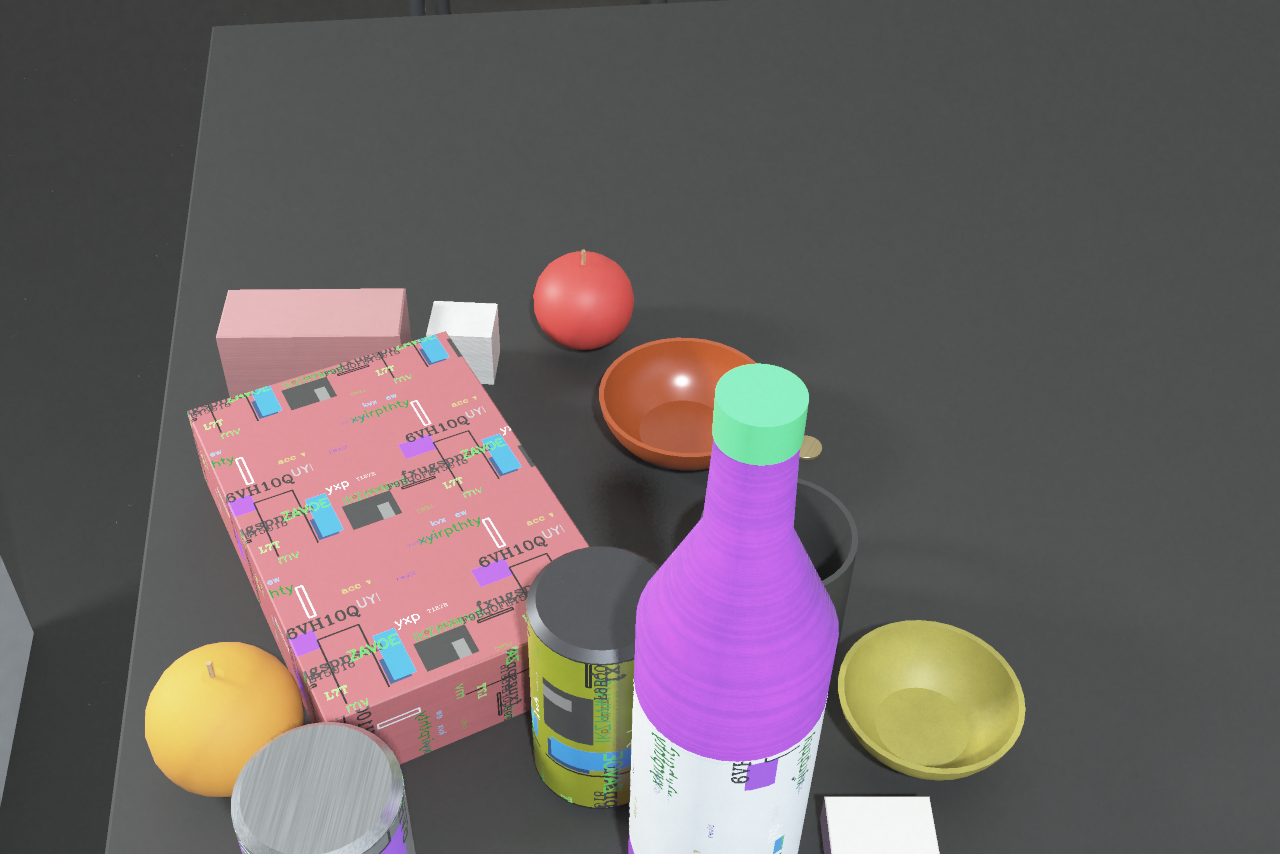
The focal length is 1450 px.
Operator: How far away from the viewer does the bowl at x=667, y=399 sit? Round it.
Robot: Around 35 inches
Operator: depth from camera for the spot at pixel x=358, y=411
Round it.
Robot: Around 32 inches
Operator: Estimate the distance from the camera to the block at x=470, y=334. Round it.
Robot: Around 35 inches
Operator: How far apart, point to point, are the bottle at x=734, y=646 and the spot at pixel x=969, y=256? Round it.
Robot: Around 23 inches
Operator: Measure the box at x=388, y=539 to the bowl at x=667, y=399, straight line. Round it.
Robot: Around 9 inches
